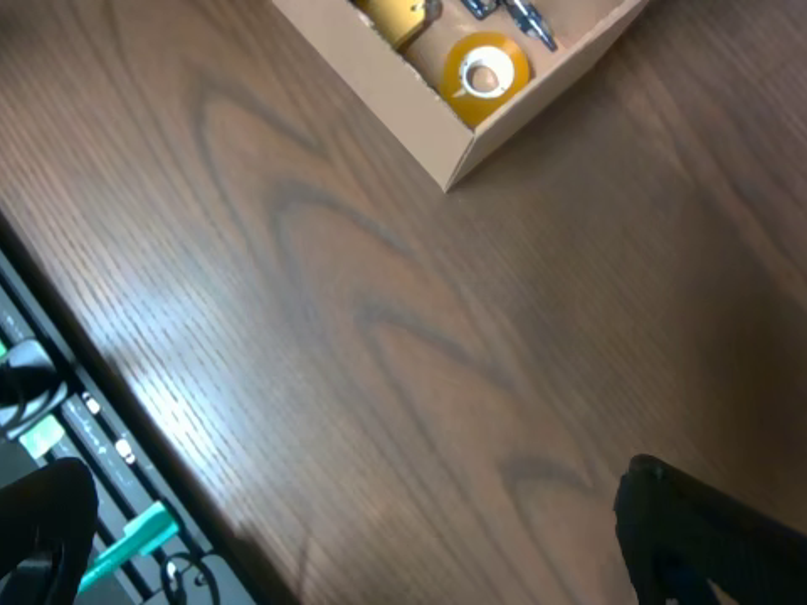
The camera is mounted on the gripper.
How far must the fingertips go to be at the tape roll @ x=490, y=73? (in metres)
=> 0.334 m.
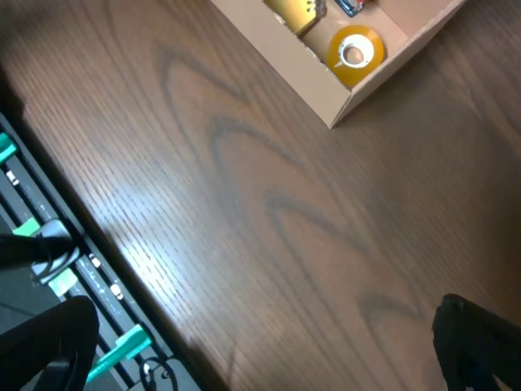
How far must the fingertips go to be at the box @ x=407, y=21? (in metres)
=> 0.383 m.
